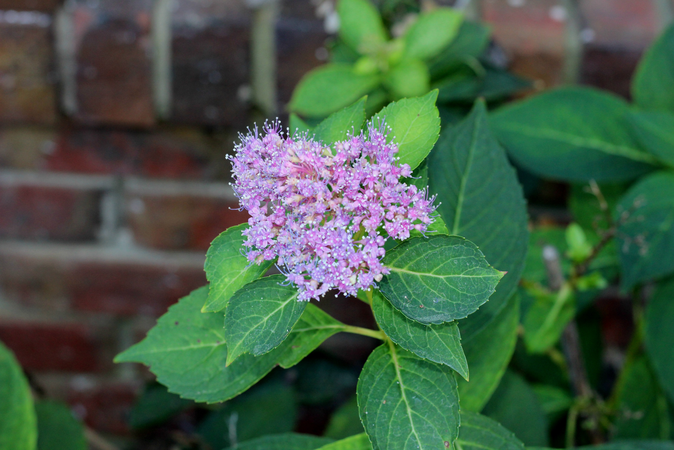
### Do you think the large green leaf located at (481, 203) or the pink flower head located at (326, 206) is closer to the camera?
Pretty sure it's the pink flower head.

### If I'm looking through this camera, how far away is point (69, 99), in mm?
The depth is 764 mm.

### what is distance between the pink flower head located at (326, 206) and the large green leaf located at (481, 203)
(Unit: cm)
Around 15.4 cm.

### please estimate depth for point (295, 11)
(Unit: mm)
It's 749 mm away.

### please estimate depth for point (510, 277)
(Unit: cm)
Roughly 49.7 cm.

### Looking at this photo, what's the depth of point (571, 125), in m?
0.693 m, roughly.

